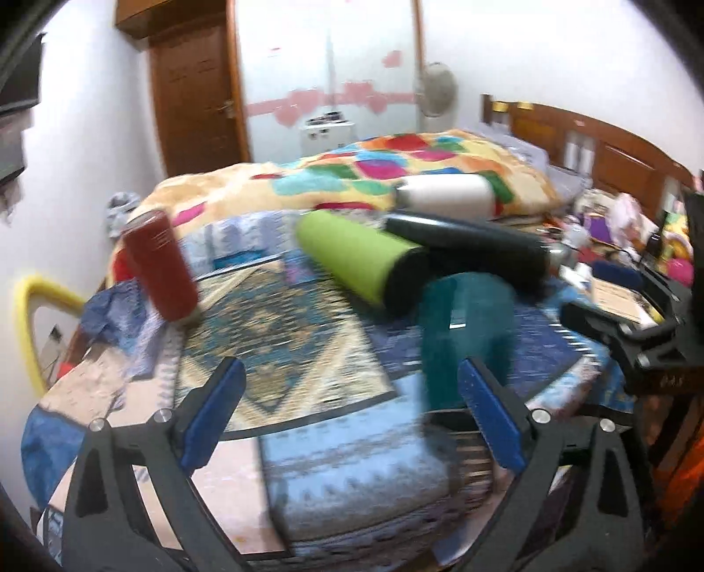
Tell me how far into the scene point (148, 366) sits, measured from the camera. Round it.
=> 8 in
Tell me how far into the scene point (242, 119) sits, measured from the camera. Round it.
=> 64 in
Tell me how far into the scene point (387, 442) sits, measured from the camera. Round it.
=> 6 in
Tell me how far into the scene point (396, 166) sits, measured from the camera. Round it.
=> 33 in
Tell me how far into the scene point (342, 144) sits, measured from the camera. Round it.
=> 64 in
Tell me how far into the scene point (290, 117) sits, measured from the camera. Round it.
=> 69 in
